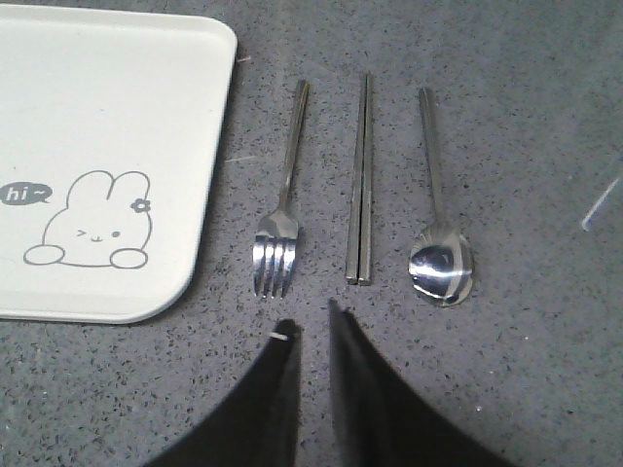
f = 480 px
Query: Where is the fork at pixel (277, 229) left-right relative to the gripper fingers, and how far?
Options: left: 22 mm | right: 22 mm
Result: left: 22 mm
Query: Where is the spoon at pixel (442, 260) left-right relative to the gripper fingers, and how far?
Options: right: 73 mm | left: 73 mm
Result: right: 73 mm
Query: Tell me how far into the scene the spoon at pixel (442, 260) sits, measured from the camera.
Options: 275 mm | 182 mm | 120 mm
Result: 275 mm
